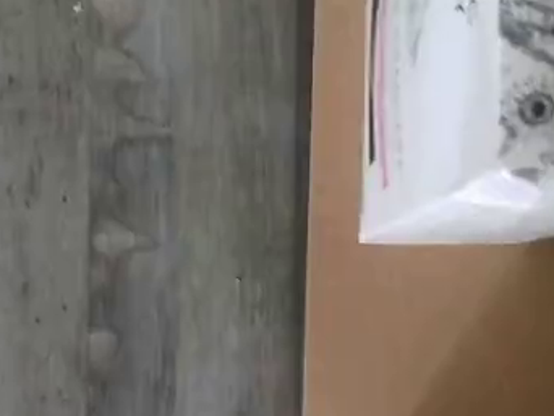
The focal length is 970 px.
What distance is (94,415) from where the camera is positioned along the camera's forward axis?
1.411 feet

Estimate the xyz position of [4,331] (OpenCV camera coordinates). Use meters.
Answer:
(-0.122, 0.055, 0.430)

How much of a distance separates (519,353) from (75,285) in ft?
0.639

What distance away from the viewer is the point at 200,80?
0.453 meters

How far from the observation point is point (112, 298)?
0.437 meters

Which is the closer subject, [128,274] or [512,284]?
[512,284]

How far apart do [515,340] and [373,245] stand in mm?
66

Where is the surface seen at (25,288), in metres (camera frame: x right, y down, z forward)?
(-0.113, 0.036, 0.434)

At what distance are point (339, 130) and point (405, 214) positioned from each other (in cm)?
9.7

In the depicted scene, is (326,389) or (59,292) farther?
(59,292)

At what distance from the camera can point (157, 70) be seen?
17.78 inches

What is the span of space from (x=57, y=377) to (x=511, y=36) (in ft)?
0.961

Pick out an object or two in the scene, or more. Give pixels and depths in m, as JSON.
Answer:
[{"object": "pale board", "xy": [478, 343], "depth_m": 0.375}]

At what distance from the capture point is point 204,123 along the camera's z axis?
1.478 feet

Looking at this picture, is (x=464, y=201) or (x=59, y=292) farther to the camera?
(x=59, y=292)

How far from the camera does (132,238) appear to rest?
0.441 m

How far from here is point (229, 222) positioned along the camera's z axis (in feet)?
1.464

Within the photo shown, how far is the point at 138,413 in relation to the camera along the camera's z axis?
43.2 cm
